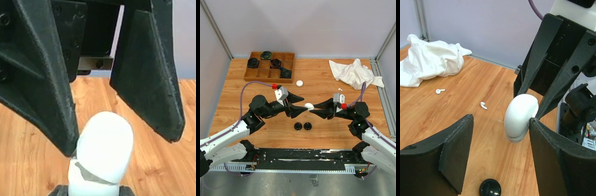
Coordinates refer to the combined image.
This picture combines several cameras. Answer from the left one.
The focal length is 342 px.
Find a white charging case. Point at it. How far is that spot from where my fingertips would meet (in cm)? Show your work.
Where the fingertips would meet: pixel (93, 194), depth ≈ 14.9 cm
White charging case: pixel (105, 146), depth ≈ 13.0 cm
Ahead = object depth − fingertip depth = 13.0 − 14.9 = -1.9 cm
Right of the fingertips ≈ 0.5 cm
Down from the fingertips ≈ -2.1 cm
Total distance = √(ahead² + right² + down²) = √((-1.9)² + 0.5² + (-2.1)²) = 2.9 cm
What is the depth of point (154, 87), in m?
0.182
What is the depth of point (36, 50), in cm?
15.1
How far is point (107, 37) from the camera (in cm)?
21.4
